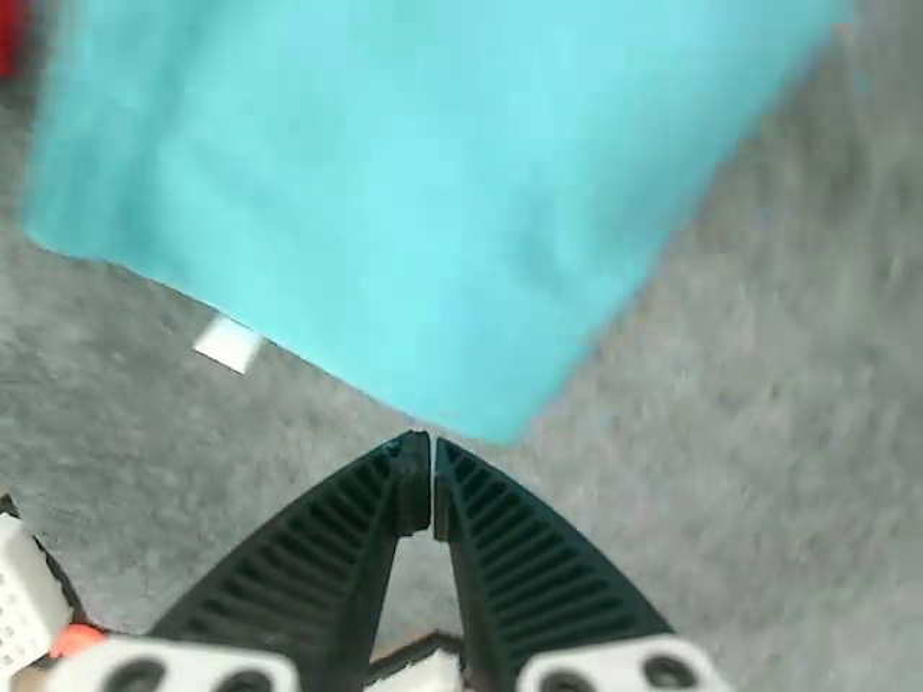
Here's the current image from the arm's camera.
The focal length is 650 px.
Q: Does a 3 centimetres opening suffice to grasp the white tag across its width?
Options: Yes | No
A: Yes
Q: distance from camera to the teal shirt?
Options: 19.3 centimetres | 9.9 centimetres
A: 19.3 centimetres
Q: Can you measure the white tag at (227, 343) to the teal shirt at (403, 189)?
Options: 7.8 centimetres | 13.9 centimetres
A: 7.8 centimetres
